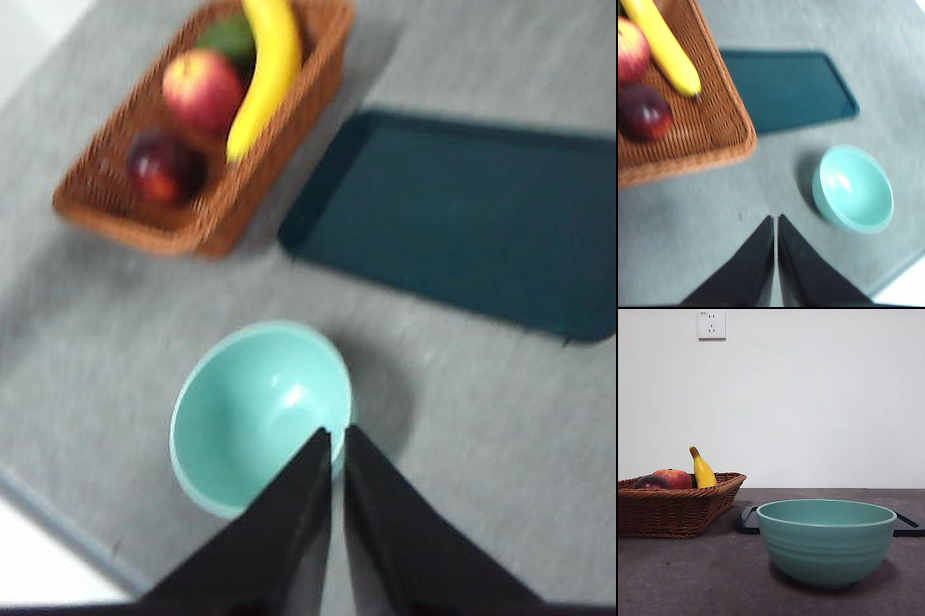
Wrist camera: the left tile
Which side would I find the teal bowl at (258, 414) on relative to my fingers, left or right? Looks like left.
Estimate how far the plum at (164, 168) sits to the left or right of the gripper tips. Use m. Looks like 0.146 metres left.
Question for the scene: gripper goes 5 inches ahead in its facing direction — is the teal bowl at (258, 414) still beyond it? yes
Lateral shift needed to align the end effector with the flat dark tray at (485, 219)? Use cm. Around 10.9 centimetres right.
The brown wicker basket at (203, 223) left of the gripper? yes
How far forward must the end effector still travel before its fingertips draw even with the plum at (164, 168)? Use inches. Roughly 15.8 inches.
